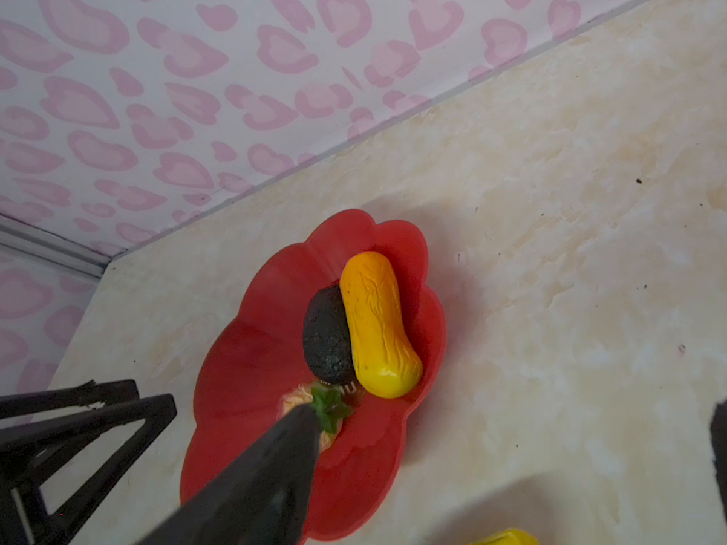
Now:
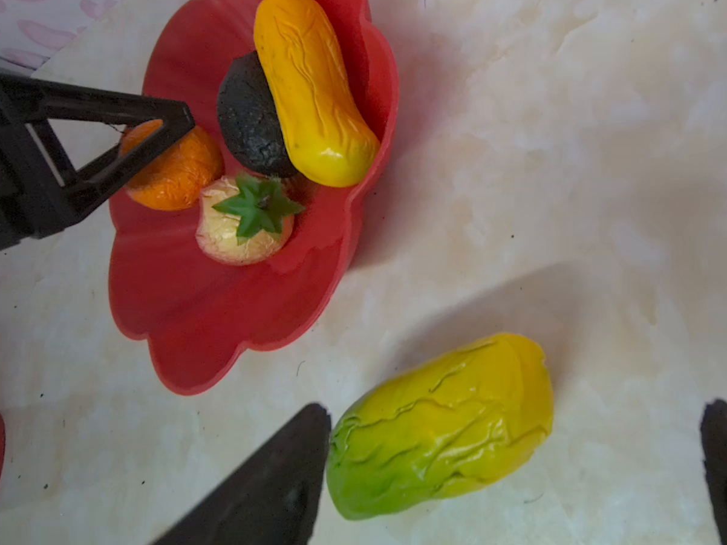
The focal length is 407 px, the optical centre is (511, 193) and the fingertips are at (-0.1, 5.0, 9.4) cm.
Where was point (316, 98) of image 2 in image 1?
[384, 332]
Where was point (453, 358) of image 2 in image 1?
out of view
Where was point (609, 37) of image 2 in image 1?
[582, 301]
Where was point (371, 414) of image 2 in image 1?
out of view
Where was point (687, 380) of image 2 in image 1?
out of view
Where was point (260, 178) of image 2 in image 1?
[327, 387]
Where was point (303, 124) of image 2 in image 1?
[373, 351]
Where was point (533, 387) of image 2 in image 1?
out of view
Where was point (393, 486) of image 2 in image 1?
out of view
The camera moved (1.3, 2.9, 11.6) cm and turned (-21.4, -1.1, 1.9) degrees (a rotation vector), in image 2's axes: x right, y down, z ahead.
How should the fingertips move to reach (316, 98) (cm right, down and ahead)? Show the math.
Match in image 1: (384, 332)
Lens distortion: small
With the camera's turn undone = (384, 332) rotated by (21.4, 1.1, -1.9) degrees = (401, 178)
Disparity in x = 401 - 316 = 85 px
Pixels from centre = 401 - 511 = -110 px
Depth = (focal length * move right - pixels from centre * move ahead) / disparity = (407 * 1.3 - (-110) * 11.6) / 85 = (529.1 - (-1276)) / 85 = 1805.1 / 85 = 21.2 cm
Right of the camera ~ -10.2 cm
Down from the camera ~ -4.6 cm
Offset = (right, down, depth) - fingertips = (-10.2, -4.6, 21.2) - (-0.1, 5.0, 9.4) = (-10.1, -9.6, 11.8) cm
Between the fingers? no
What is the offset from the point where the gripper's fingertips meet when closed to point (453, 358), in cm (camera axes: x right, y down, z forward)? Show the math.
Match in image 1: out of view, so can't triangulate
Depth by eye ~ 15.9 cm
Right of the camera ~ -2.3 cm
Down from the camera ~ 6.0 cm
Offset = (right, down, depth) - fingertips = (-2.3, 6.0, 15.9) - (-0.1, 5.0, 9.4) = (-2.2, 1.0, 6.5) cm
Between the fingers? no
